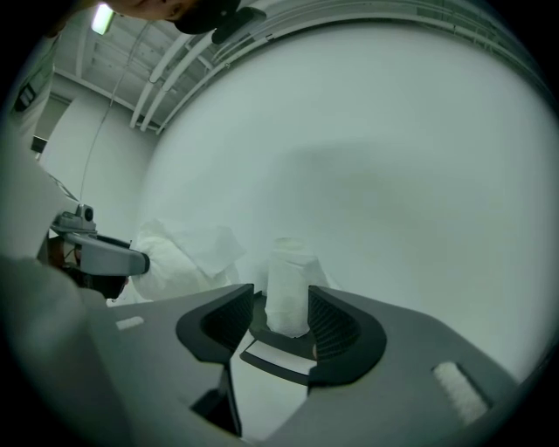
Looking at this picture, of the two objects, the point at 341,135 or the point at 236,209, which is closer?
the point at 341,135

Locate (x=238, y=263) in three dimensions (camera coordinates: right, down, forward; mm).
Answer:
(-83, 81, 245)

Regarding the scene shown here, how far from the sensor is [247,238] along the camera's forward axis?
0.803ft

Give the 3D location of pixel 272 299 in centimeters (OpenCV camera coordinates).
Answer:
(-0.9, 8.5, 13.3)

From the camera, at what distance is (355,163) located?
184mm

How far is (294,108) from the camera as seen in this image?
262mm

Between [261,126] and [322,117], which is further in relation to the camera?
[261,126]

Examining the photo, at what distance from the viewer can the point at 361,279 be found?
154mm

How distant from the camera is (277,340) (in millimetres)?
121

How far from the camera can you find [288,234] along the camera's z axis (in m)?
0.211

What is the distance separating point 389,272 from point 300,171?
0.684 ft

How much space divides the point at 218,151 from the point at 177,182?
0.899 ft

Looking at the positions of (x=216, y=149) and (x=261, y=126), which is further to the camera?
(x=216, y=149)

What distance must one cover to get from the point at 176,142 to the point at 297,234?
0.973 m

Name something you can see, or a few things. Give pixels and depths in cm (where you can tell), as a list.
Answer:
- holder [280,358]
- new roll [189,249]
- old roll [291,288]: 12.8 cm

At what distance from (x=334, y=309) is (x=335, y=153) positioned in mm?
224

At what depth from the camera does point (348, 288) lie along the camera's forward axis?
0.520ft

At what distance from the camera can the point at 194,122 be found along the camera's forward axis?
57.7cm
